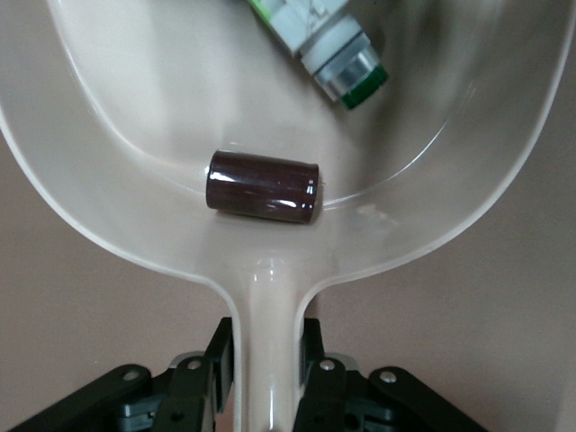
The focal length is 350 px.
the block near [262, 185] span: 5.2 cm
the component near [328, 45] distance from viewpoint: 15.5 cm
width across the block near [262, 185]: 3.0 cm
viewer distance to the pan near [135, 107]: 17.1 cm
